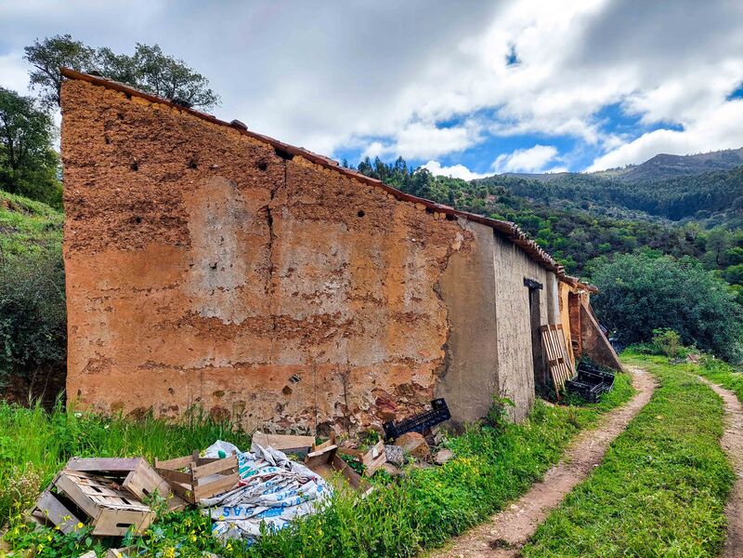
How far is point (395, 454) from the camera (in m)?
5.496
